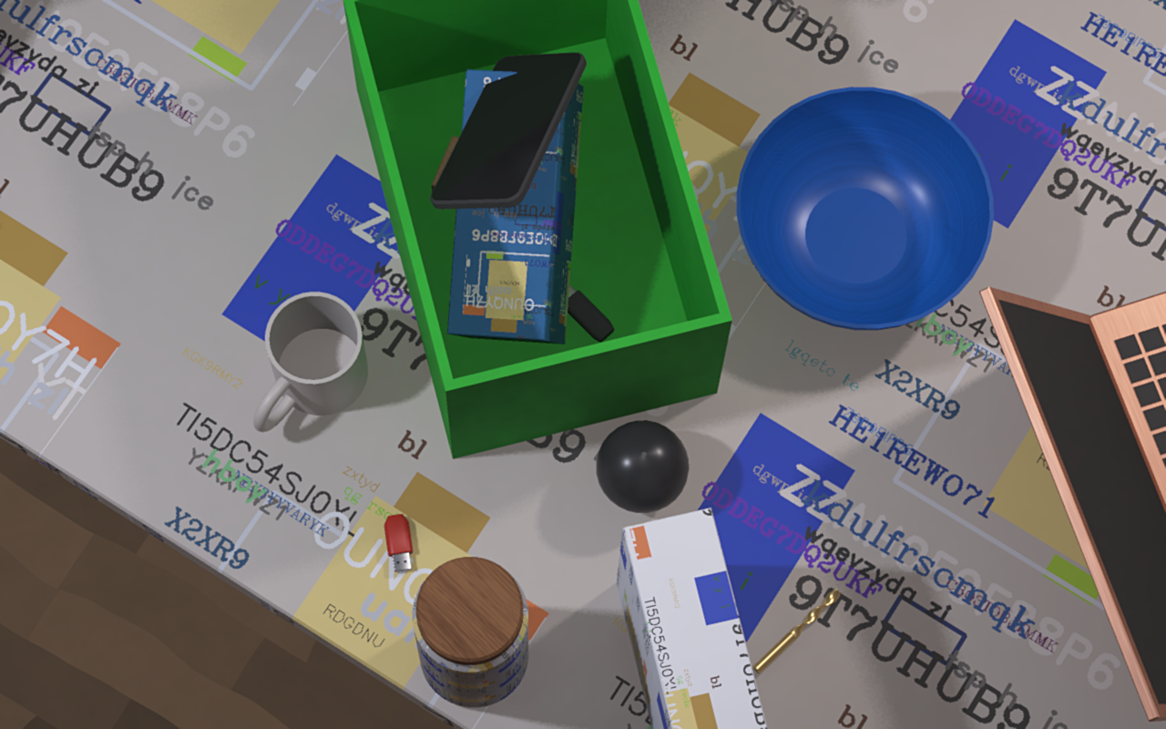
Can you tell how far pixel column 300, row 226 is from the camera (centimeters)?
approx. 213 centimetres
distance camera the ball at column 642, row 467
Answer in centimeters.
approx. 201 centimetres
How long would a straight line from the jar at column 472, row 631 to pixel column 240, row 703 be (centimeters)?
approx. 81 centimetres
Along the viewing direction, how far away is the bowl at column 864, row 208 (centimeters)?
approx. 213 centimetres
